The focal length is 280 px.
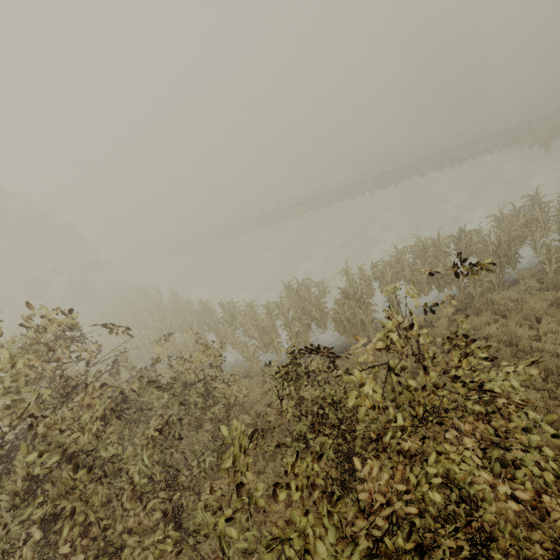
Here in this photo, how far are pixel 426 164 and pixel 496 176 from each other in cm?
995

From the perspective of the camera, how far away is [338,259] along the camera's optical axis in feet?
67.1

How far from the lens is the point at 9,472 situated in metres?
3.71

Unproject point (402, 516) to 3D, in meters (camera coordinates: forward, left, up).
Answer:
(2.36, -1.03, -1.99)

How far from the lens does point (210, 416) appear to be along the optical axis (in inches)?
270

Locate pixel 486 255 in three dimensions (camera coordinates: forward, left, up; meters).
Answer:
(11.32, -8.37, 0.97)

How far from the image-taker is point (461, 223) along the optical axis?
711 inches

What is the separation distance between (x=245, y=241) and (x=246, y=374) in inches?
1104

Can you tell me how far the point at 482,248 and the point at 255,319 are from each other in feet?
32.4

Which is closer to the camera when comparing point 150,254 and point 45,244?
point 45,244

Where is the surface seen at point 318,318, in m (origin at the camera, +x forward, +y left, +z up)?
(12.13, -1.65, -1.65)

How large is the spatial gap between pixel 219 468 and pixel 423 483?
23.0ft

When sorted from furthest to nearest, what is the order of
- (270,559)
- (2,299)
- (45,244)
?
(45,244), (2,299), (270,559)

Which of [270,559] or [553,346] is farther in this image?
[553,346]

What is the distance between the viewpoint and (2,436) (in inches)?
136

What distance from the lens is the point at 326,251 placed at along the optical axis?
22.8 meters

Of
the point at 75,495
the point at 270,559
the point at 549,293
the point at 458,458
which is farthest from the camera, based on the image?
the point at 549,293

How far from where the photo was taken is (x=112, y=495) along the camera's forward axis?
453 cm

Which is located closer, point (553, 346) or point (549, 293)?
point (553, 346)

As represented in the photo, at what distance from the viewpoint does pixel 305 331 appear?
11828mm

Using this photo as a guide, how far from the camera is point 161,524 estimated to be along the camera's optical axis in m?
4.02
